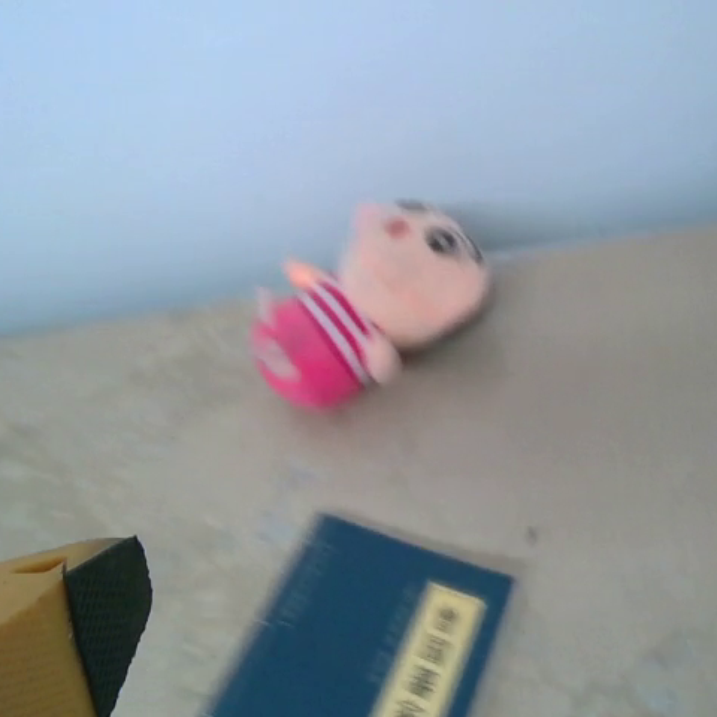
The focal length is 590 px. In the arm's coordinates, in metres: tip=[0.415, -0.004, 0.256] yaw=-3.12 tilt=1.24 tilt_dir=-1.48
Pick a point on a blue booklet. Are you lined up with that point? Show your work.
Blue booklet: pixel (366, 628)
Going straight down, the gripper lands: below the picture
Error right in the picture ≈ -0.080 m
Error up in the picture ≈ 0.070 m
Picture right, in the arm's axes = (cos(yaw), sin(yaw)) = (cos(-3.12), sin(-3.12)) = (-1.000, -0.022)
Picture up, in the arm's axes = (-sin(yaw), cos(yaw)) = (0.022, -1.000)
Move = error right · picture right + error up · picture up = -0.080 · (-1.000, -0.022) + 0.070 · (0.022, -1.000) = (0.082, -0.068) m
Target = tip + move = (0.415, -0.004) + (0.082, -0.068) = (0.497, -0.072) m
Length of the move = √(0.082² + (-0.068)²) = 0.107 m
Lined up (within 0.02 m)? 0.107 ≥ 0.02, so no
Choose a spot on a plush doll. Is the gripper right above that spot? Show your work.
Plush doll: pixel (366, 299)
Going straight down, the gripper lands: below the picture
Error right in the picture ≈ -0.078 m
Error up in the picture ≈ 0.261 m
Picture right, in the arm's axes = (cos(yaw), sin(yaw)) = (cos(-3.12), sin(-3.12)) = (-1.000, -0.022)
Picture up, in the arm's axes = (-sin(yaw), cos(yaw)) = (0.022, -1.000)
Move = error right · picture right + error up · picture up = -0.078 · (-1.000, -0.022) + 0.261 · (0.022, -1.000) = (0.084, -0.259) m
Target = tip + move = (0.415, -0.004) + (0.084, -0.259) = (0.499, -0.263) m
Length of the move = √(0.084² + (-0.259)²) = 0.272 m
Lined up (within 0.02 m)? 0.272 ≥ 0.02, so no
